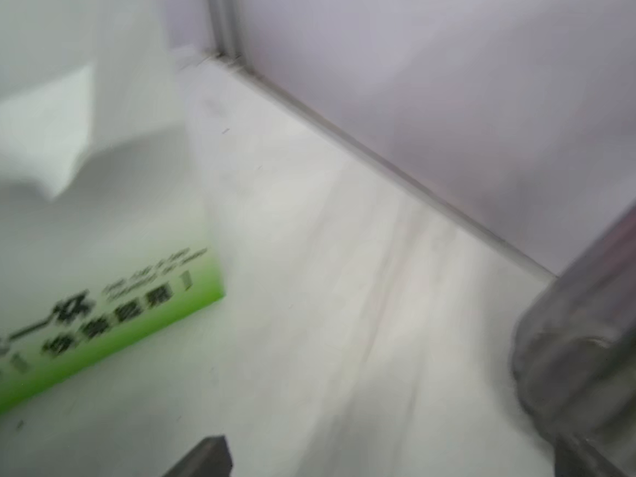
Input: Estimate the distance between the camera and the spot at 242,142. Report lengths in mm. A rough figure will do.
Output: The depth is 377mm.
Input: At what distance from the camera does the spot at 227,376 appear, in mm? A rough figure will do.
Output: I'd estimate 216mm.
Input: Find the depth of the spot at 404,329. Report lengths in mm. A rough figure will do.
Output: It's roughly 233mm from the lens.
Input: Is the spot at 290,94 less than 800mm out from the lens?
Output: yes
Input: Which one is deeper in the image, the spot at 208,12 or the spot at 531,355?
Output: It would be the spot at 208,12.
